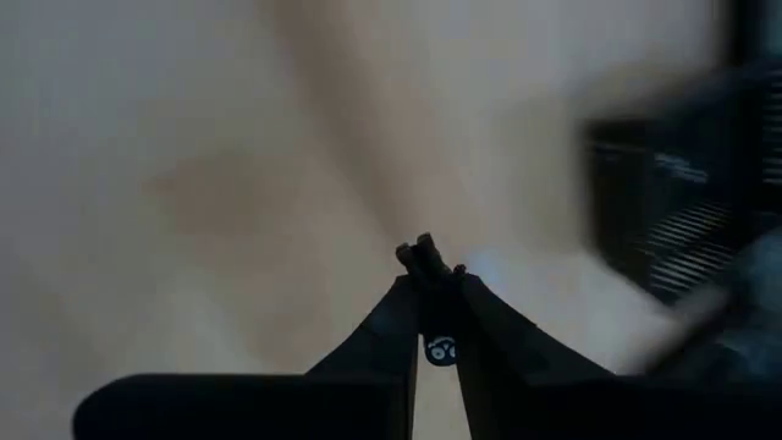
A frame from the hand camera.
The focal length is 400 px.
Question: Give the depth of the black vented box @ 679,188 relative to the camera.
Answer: 26.6 centimetres

